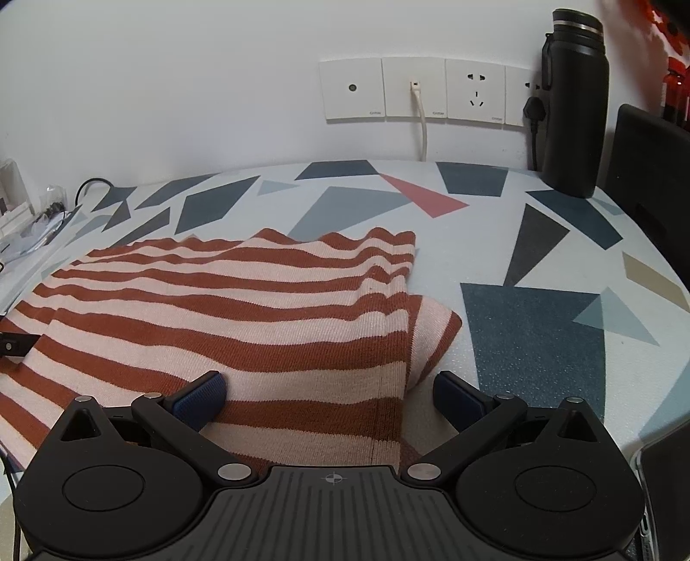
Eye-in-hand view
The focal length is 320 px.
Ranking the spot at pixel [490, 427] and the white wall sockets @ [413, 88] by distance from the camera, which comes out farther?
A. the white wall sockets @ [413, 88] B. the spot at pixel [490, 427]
A. the white wall sockets @ [413, 88]
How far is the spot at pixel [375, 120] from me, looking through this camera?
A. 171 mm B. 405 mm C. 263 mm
B. 405 mm
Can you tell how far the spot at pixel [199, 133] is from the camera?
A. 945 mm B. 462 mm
B. 462 mm
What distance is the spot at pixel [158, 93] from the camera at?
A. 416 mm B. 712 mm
A. 416 mm
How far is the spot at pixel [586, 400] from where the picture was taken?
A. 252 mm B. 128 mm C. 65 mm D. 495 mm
B. 128 mm
